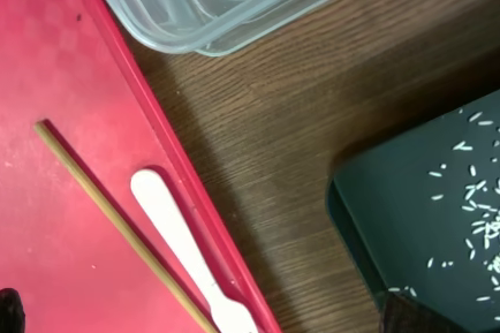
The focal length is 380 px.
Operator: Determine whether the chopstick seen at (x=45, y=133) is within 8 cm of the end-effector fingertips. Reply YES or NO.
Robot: NO
